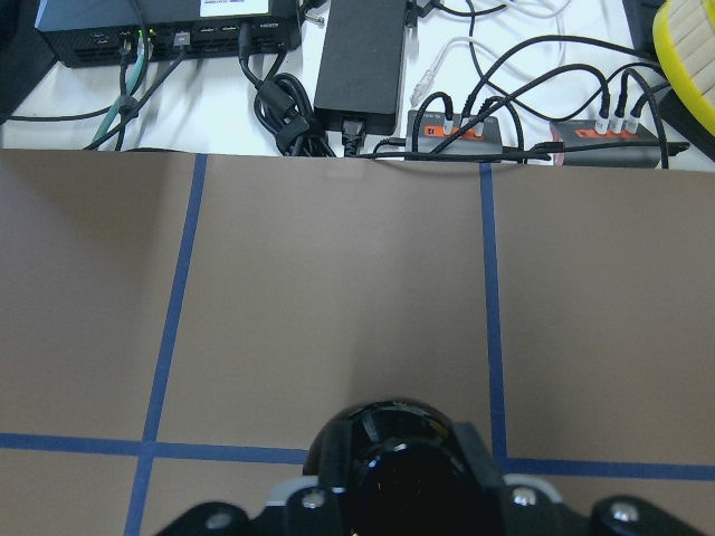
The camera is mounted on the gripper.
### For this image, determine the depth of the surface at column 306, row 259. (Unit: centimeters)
Looks like 40.6 cm.

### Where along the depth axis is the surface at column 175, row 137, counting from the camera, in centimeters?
It's about 53.7 cm away.

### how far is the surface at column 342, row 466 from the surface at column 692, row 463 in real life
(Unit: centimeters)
roughly 32.8 cm

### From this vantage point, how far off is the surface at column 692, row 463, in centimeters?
About 35.0 cm from the camera.

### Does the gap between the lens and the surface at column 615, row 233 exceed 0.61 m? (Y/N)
N.

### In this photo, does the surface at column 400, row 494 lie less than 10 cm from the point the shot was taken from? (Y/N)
N.

